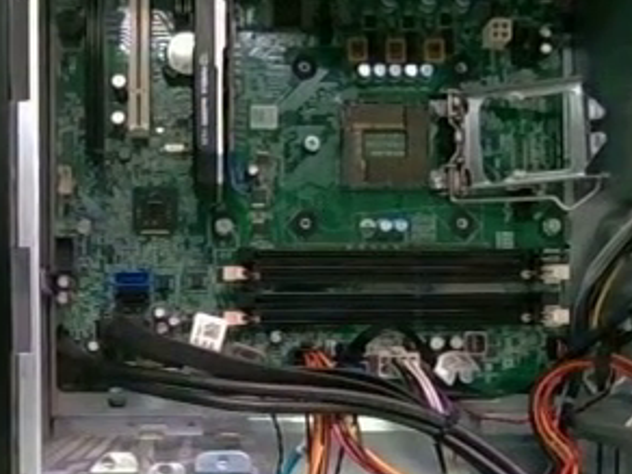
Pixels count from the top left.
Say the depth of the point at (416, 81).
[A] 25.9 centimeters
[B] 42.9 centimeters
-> B
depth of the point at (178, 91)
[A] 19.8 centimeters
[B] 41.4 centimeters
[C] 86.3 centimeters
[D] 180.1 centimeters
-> B
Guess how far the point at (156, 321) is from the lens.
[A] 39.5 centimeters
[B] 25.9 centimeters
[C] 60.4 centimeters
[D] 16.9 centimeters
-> A
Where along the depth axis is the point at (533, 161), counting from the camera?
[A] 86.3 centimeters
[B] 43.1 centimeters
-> B
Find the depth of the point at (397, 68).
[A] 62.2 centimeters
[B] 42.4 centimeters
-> B
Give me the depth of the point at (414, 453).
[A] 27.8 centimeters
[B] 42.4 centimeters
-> B
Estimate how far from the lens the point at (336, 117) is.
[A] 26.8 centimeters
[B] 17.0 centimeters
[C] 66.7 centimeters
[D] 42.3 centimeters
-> D
